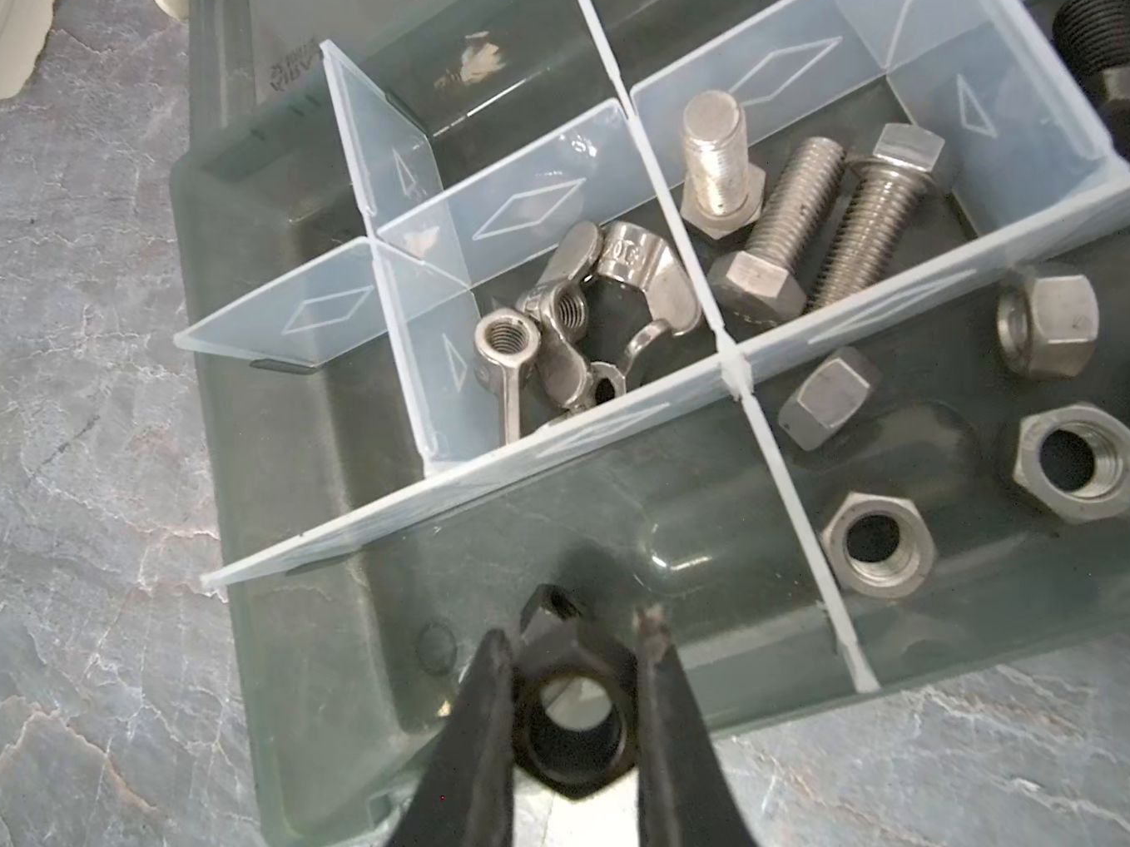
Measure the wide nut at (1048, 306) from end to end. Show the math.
Real size ≈ 2.5 cm
Opposite edges: (1048, 264), (1048, 378)
Size in the image = 378 - 264 = 114 px
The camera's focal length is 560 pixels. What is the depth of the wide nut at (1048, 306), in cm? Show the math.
Distance from the camera = focal length * real size / size in the image = 560 * 2.5 / 114 = 12.3 cm
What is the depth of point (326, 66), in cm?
16.4
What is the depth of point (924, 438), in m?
0.149
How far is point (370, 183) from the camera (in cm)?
15.7
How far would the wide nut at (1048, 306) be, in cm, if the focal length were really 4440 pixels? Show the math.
Distance from the camera = focal length * real size / size in the image = 4440 * 2.5 / 114 = 97.4 cm
